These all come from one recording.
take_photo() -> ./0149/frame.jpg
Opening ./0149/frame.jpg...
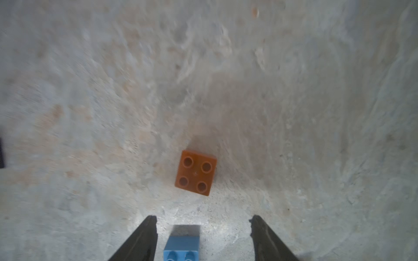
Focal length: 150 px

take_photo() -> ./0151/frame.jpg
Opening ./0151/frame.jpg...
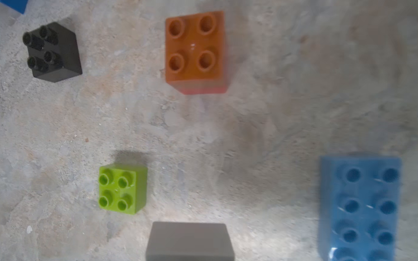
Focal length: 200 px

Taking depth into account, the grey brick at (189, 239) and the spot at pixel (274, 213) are 9.2 centimetres apart.
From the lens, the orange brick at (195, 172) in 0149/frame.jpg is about 13.0 centimetres away.
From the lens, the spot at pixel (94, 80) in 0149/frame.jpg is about 15.7 centimetres away.
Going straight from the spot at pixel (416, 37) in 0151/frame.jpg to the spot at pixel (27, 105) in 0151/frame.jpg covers 29.6 centimetres.
